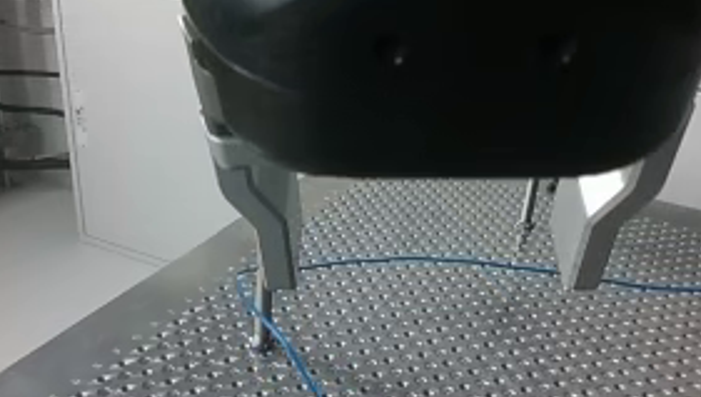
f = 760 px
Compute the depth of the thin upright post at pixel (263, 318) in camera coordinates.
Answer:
~54.5 cm
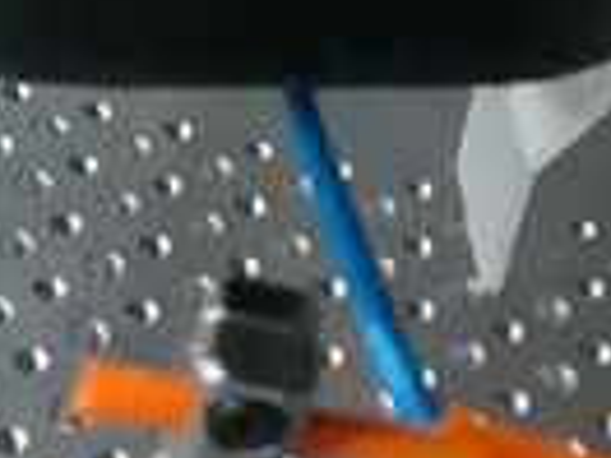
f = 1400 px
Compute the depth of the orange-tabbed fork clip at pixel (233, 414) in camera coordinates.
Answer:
~7.1 cm
